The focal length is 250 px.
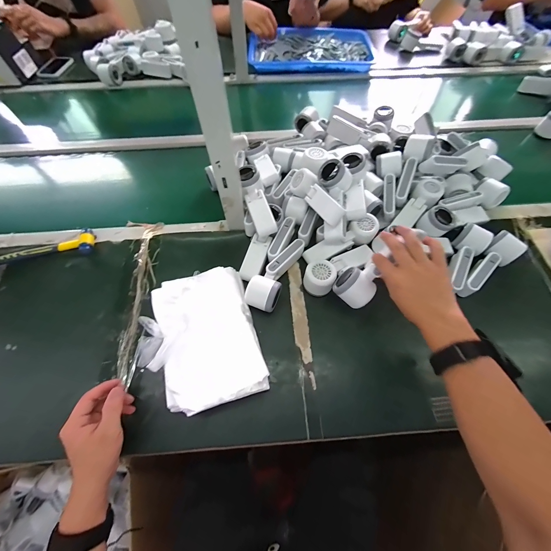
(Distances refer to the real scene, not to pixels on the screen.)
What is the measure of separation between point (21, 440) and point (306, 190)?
33.93 inches

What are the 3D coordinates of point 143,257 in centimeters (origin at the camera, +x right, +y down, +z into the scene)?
(-28.0, -3.8, 54.0)

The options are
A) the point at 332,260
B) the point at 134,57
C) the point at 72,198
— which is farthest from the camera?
the point at 72,198

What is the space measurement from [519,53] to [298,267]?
1218 millimetres

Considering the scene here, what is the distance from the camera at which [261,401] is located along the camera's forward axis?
0.42 m

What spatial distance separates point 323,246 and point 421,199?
26.1 centimetres

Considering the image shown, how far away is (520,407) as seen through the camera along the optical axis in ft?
0.91

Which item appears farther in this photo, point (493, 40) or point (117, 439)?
point (493, 40)

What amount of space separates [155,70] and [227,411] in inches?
45.97

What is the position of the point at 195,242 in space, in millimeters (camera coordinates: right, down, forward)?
(-174, -72, 553)

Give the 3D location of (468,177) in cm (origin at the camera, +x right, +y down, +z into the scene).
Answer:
(44.0, -22.3, 57.6)

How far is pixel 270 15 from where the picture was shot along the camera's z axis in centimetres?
95.2

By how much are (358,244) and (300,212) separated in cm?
14.2

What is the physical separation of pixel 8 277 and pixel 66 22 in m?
1.13

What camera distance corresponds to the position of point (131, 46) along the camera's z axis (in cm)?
92.1

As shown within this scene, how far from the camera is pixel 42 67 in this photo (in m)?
0.95

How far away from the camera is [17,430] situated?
58.7cm

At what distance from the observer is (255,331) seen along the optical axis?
443 millimetres

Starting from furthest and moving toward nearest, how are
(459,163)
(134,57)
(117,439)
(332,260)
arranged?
(134,57)
(459,163)
(332,260)
(117,439)

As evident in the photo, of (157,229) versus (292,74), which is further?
(292,74)

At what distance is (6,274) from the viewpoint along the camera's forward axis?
531 mm

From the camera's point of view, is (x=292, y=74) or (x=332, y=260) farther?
(x=292, y=74)

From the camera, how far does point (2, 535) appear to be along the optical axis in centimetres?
63.7
